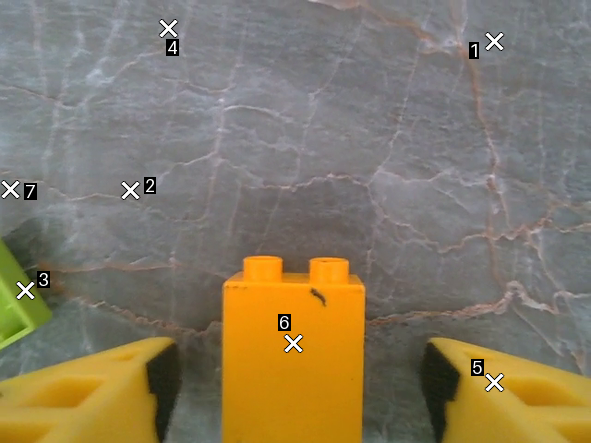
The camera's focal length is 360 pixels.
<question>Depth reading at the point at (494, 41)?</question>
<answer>about 9.1 cm</answer>
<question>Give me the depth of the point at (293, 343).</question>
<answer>about 7.9 cm</answer>
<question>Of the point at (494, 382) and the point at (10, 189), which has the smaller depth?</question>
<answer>the point at (494, 382)</answer>
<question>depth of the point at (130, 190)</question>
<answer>about 9.7 cm</answer>
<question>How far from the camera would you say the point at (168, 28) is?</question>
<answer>about 9.6 cm</answer>
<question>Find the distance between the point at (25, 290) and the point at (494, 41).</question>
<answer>about 13.4 cm</answer>
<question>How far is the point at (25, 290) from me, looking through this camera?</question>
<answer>about 8.9 cm</answer>
